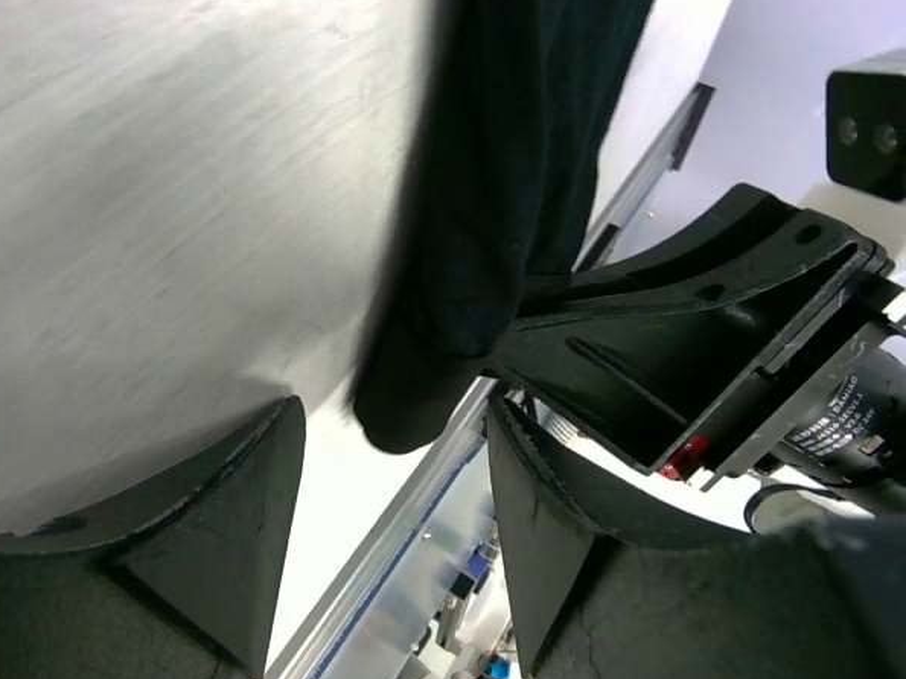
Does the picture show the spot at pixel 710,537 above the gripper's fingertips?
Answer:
No.
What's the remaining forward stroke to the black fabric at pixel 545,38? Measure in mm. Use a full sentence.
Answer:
In the gripper's forward direction, the gap from the tips to the black fabric at pixel 545,38 measures 51 mm.
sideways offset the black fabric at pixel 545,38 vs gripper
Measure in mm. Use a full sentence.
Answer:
Measured left/right from the fingertips, the black fabric at pixel 545,38 sits 32 mm to the right.
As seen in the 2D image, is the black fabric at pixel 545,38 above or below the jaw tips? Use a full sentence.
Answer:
In the 2D image, the black fabric at pixel 545,38 is above the jaw tips.
